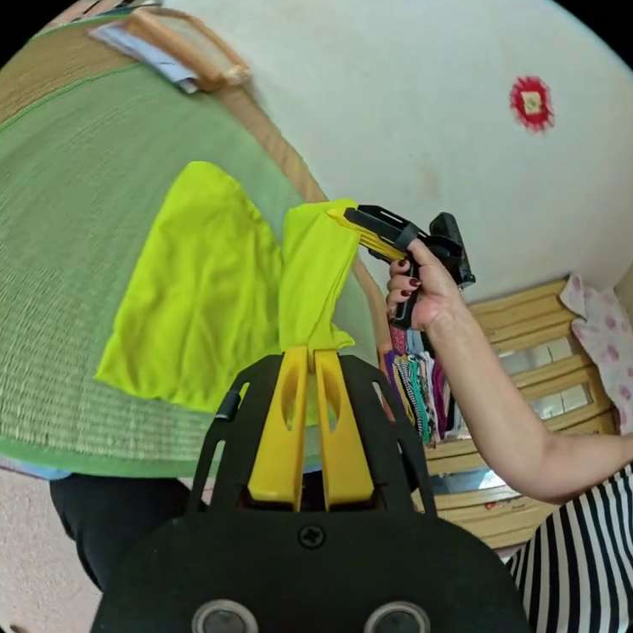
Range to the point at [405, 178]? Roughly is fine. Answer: about 128 centimetres
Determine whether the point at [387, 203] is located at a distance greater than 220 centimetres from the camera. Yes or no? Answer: no
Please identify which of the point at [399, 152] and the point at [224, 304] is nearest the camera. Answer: the point at [224, 304]
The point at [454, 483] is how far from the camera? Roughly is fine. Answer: about 178 centimetres
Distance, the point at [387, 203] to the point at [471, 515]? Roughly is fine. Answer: about 283 centimetres
